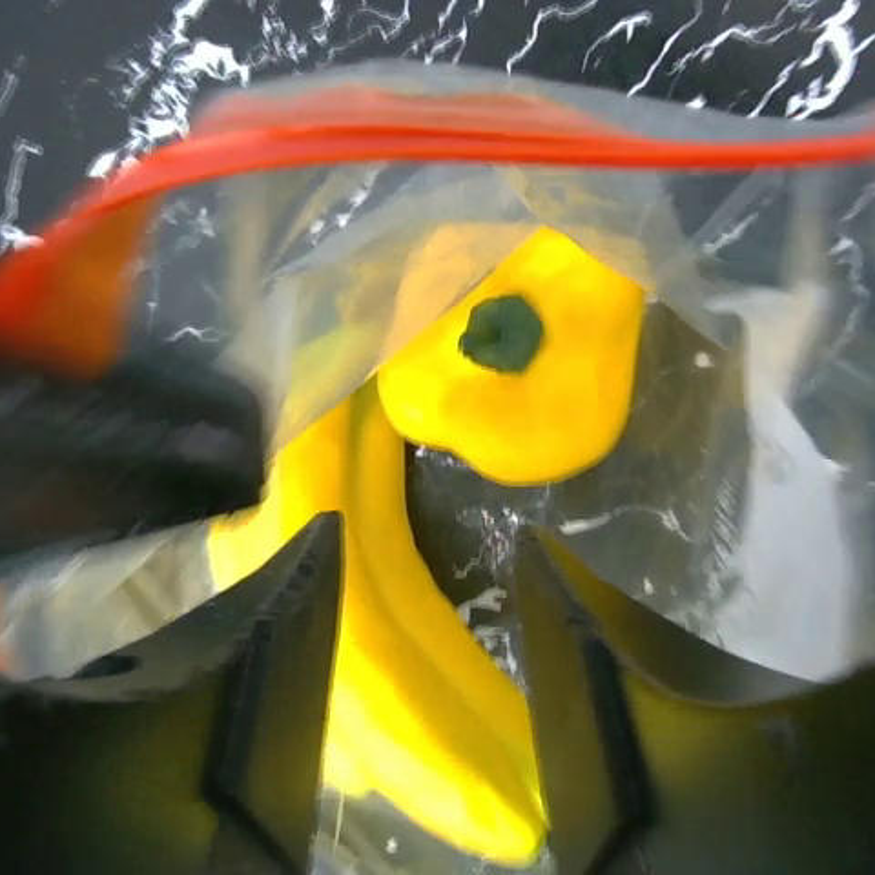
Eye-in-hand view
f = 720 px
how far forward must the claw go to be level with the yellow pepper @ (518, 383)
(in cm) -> Along where the gripper points, the separation between its tips and the yellow pepper @ (518, 383) is 4.9 cm.
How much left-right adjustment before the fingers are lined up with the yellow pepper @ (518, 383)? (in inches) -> The left-right offset of the yellow pepper @ (518, 383) with respect to the end effector is 1.0 in right.
